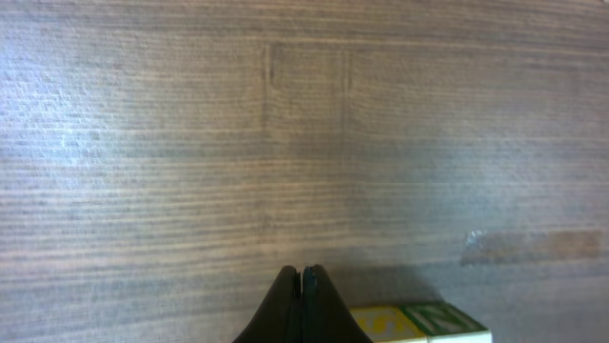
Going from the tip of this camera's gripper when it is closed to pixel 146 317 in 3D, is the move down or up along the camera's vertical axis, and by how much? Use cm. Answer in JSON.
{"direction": "down", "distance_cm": 2.7}

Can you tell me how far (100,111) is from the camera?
4.86 inches

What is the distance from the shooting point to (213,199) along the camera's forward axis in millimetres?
133

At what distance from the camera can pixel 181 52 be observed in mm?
130

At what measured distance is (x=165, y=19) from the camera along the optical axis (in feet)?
0.42

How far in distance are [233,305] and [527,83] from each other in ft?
0.61

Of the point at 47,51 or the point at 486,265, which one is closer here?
the point at 47,51

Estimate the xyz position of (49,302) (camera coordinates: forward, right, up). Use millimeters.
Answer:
(121, -102, -51)

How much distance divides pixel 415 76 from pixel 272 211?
0.311 ft

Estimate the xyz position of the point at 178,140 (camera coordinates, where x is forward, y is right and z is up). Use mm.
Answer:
(130, -54, 13)

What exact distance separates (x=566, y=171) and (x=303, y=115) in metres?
0.15

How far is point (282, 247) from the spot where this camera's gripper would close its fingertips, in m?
0.04

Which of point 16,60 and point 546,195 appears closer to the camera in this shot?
point 16,60

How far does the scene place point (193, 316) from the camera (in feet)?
0.43

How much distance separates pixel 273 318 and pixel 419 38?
0.14 m

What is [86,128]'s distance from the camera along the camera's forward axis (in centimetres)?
12.3

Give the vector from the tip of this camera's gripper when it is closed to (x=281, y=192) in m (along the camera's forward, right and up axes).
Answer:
(0.044, -0.010, 0.025)

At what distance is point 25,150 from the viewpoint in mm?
118

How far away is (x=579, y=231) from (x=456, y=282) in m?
0.08

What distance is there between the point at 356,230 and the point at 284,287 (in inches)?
2.99

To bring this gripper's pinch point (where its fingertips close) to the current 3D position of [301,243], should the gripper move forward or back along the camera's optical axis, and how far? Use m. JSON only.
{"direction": "forward", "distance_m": 0.046}

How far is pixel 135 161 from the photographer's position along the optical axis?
126 mm

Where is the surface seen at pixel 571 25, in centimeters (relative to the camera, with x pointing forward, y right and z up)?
(17.0, 14.7, 8.1)

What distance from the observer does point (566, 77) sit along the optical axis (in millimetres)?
169
